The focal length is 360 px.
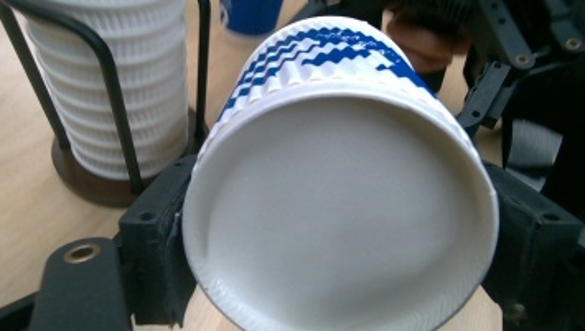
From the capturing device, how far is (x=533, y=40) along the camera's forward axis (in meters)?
0.160

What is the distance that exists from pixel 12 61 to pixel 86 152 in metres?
0.161

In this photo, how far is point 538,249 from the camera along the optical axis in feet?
0.223

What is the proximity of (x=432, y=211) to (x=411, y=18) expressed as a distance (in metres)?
0.169

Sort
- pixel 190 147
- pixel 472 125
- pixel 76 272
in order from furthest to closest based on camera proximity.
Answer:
pixel 190 147 > pixel 472 125 > pixel 76 272

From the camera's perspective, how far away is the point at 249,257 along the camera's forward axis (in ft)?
0.252

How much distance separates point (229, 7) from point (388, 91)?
341 mm

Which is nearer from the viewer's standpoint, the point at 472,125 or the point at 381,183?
the point at 381,183

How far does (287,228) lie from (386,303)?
28 mm

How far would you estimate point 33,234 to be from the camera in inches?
8.40

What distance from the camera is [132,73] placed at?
0.181m

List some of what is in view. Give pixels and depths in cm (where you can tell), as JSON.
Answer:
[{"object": "cup", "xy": [336, 206], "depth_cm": 7.2}, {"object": "black wire holder", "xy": [117, 114]}]

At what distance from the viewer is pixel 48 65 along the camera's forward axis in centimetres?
17.8

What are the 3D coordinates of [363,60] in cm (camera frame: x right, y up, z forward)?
(1.4, 2.1, 7.1)

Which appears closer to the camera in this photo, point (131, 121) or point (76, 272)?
point (76, 272)

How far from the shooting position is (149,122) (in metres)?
0.209

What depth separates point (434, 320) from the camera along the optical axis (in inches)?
2.97

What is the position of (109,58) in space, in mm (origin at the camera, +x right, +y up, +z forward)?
(-82, 48, 157)
